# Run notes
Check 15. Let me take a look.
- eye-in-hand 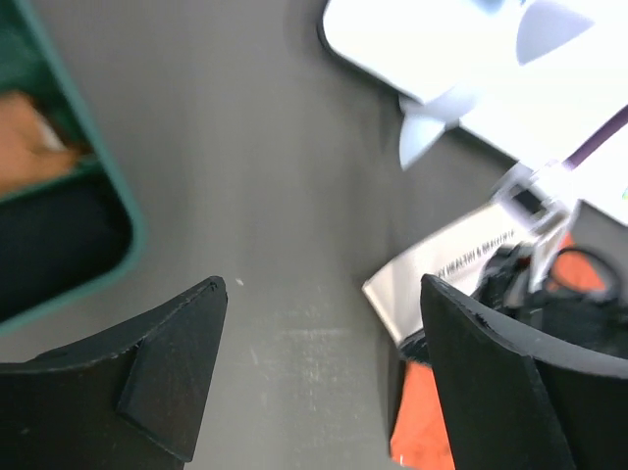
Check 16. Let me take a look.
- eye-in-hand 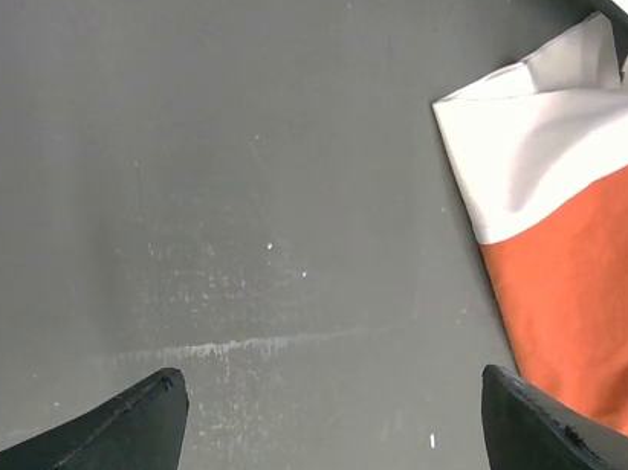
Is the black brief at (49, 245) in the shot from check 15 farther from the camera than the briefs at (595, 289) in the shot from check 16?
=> No
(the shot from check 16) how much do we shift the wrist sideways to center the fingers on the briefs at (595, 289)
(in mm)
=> Right by 160 millimetres
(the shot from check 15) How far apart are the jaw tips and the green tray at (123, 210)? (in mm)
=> 134 millimetres
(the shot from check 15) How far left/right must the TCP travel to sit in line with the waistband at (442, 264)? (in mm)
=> Right by 121 millimetres
